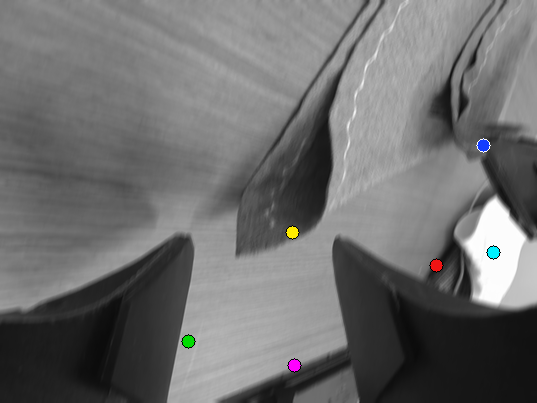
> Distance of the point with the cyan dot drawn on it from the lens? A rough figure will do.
527 mm
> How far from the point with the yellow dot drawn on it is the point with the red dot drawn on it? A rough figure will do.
450 mm
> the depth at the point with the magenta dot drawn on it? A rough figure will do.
318 mm
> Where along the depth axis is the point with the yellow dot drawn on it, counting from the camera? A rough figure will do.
173 mm
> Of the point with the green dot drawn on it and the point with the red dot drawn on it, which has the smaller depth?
the point with the green dot drawn on it
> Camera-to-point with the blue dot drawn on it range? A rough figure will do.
267 mm
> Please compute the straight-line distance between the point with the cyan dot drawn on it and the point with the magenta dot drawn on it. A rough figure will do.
406 mm
